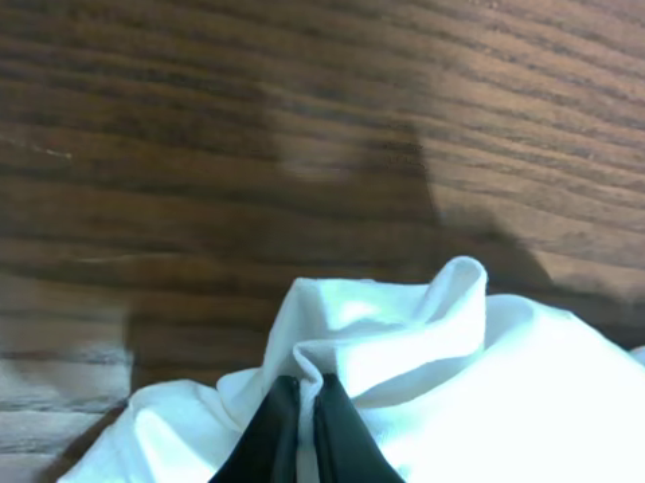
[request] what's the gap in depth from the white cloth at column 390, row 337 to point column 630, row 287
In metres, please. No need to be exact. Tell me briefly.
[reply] by 0.05 m
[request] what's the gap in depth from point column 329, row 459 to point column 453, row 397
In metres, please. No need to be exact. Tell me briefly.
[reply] by 0.05 m
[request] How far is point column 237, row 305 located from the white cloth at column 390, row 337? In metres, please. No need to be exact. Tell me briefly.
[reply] The distance is about 0.04 m.
